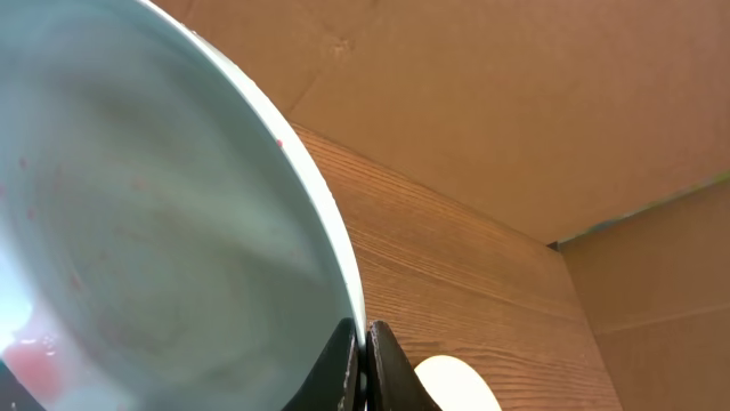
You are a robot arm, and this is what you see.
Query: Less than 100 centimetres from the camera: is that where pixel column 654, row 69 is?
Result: Yes
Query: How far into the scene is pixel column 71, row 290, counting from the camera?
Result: I'd say 15.5 centimetres.
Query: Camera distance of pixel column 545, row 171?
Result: Maybe 59.0 centimetres.
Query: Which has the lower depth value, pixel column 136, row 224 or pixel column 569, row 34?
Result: Pixel column 136, row 224 sits closer.
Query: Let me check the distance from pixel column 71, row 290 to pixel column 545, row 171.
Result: Roughly 60.9 centimetres.
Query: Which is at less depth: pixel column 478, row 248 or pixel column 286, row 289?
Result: Pixel column 286, row 289 is the nearer one.
